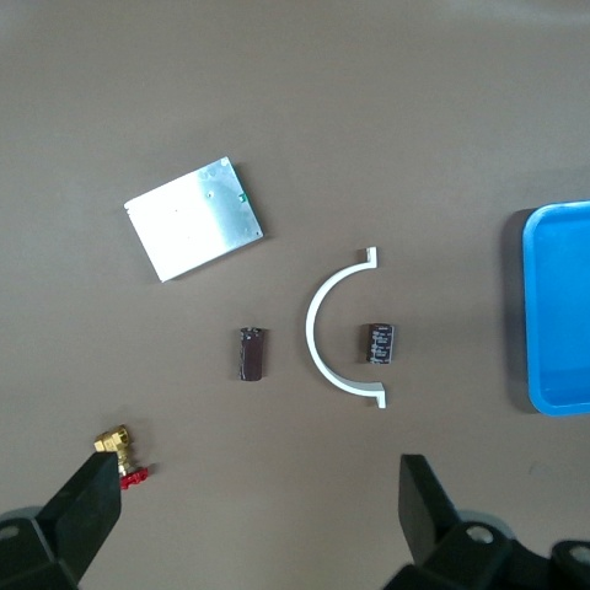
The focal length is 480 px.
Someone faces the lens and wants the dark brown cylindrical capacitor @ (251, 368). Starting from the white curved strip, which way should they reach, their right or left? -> right
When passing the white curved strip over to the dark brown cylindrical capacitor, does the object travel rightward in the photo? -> no
